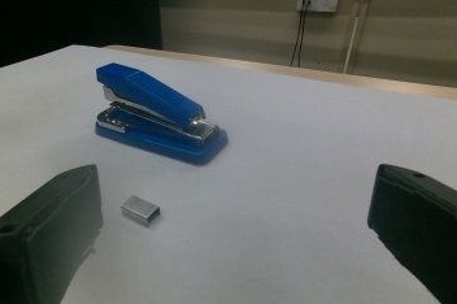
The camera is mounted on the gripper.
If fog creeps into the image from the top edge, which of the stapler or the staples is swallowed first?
the stapler
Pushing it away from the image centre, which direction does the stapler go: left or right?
left
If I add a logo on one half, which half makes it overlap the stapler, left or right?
left
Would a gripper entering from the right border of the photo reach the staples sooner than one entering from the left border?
no
